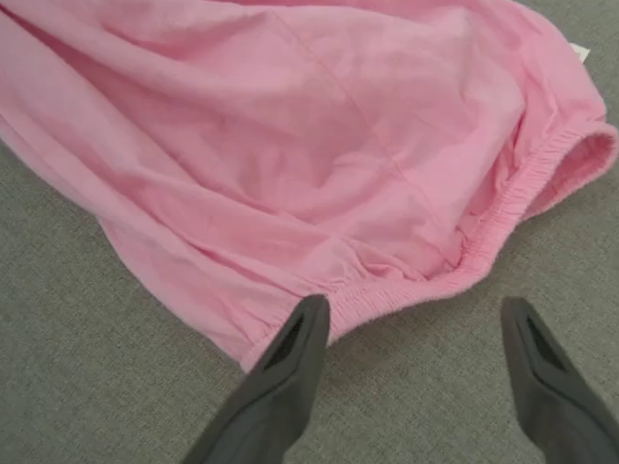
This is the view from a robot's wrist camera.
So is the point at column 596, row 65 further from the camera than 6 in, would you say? Yes
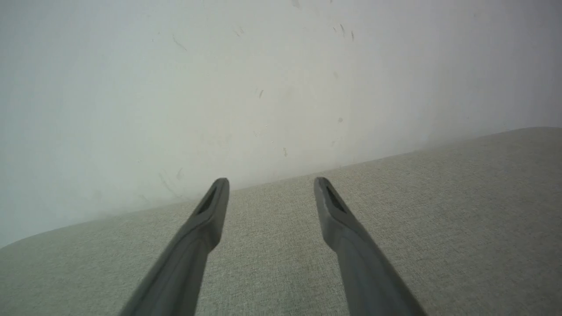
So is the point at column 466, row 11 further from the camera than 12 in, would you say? Yes
